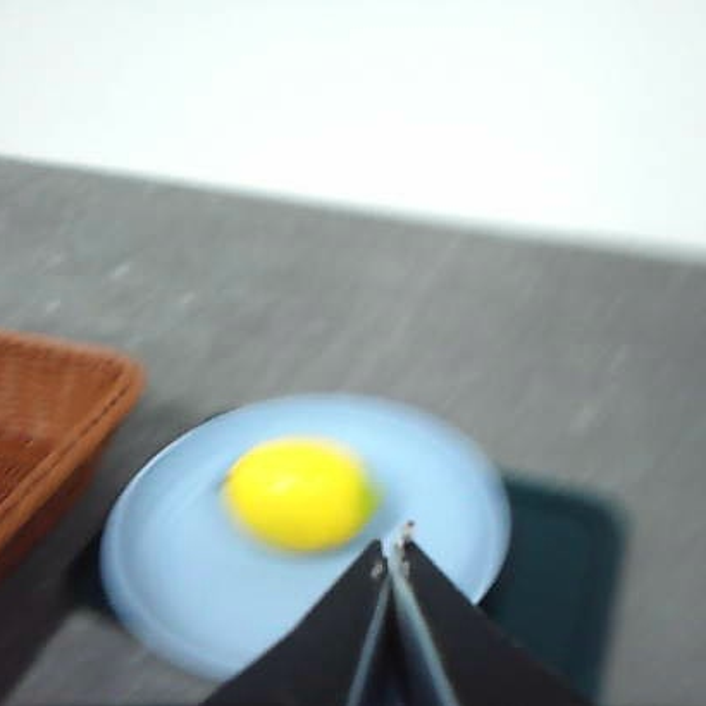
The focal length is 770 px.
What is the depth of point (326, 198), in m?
0.79
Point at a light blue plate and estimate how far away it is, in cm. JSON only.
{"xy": [198, 589], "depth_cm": 37.8}
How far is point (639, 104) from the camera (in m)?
0.65
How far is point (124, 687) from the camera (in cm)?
34.8
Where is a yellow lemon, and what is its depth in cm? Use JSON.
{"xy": [298, 491], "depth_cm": 37.1}
